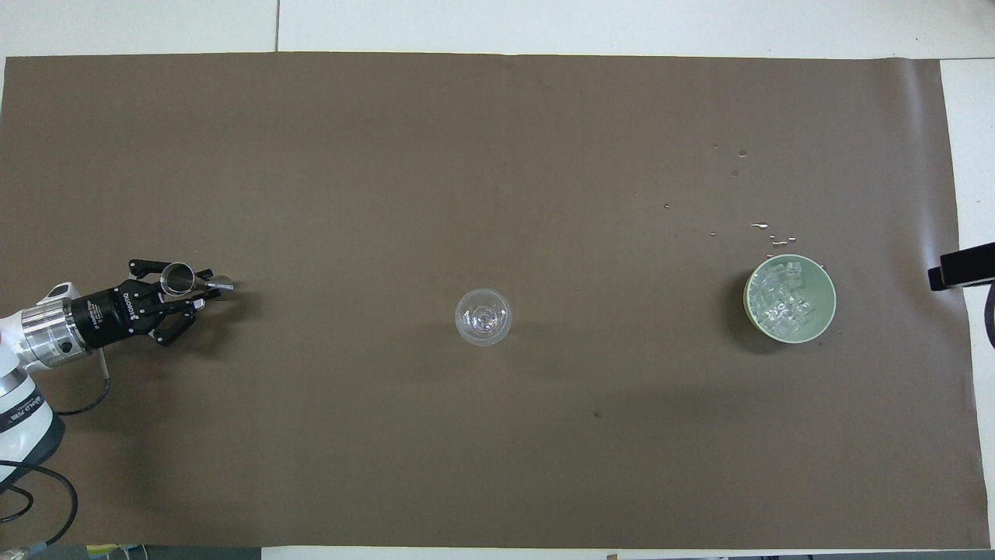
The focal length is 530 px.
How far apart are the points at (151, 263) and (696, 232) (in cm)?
84.0
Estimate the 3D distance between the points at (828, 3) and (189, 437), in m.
1.276
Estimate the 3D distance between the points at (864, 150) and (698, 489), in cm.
61.7
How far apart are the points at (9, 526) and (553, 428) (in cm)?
84.0
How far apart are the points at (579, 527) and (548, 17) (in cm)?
83.8
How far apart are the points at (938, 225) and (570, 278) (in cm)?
61.2
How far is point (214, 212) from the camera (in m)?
0.873
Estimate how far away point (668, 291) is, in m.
0.851
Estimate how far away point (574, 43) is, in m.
0.903
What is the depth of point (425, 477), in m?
0.818
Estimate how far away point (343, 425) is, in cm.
83.5
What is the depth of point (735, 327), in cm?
84.8
